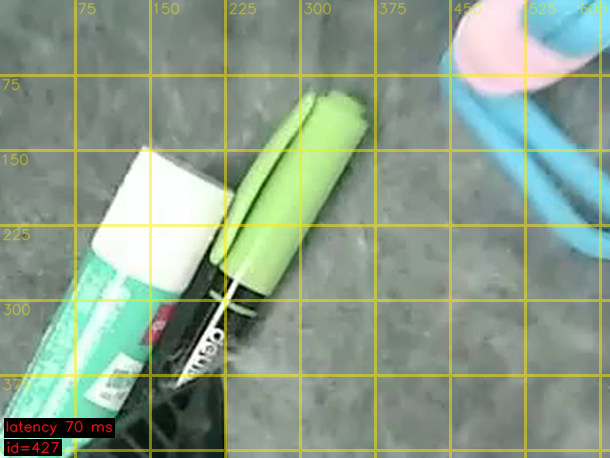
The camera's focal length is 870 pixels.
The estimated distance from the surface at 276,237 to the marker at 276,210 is 0.5 centimetres.
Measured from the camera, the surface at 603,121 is 18.2 centimetres away.
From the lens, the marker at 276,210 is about 17.2 centimetres away.
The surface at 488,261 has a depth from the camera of 18.3 centimetres.
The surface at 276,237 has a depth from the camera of 17.3 centimetres.
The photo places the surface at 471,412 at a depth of 18.6 centimetres.
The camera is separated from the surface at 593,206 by 18.3 centimetres.
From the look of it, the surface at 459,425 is 18.6 centimetres from the camera.
